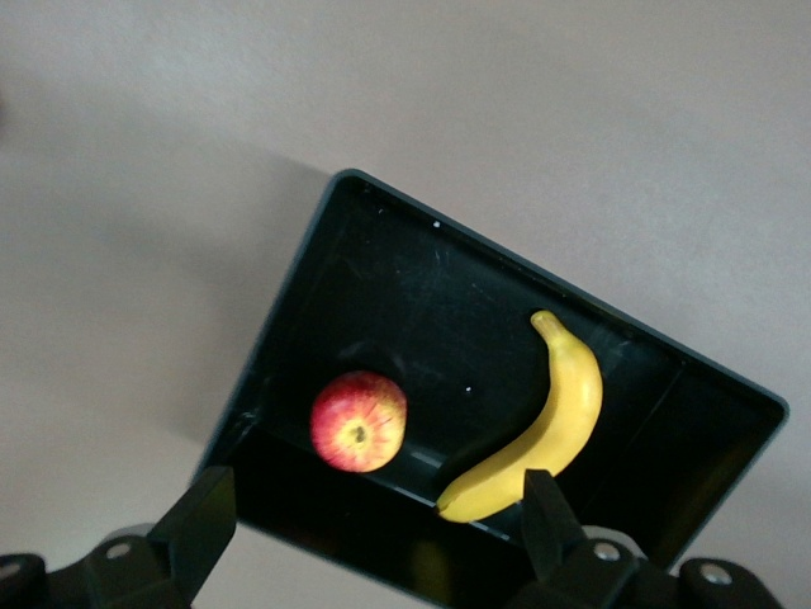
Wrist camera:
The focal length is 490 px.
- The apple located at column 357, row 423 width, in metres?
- About 0.068 metres
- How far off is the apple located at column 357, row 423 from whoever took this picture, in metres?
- About 0.347 metres
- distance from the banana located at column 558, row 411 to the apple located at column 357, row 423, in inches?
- About 6.0 inches
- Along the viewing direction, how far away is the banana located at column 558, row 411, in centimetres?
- About 37.4 centimetres
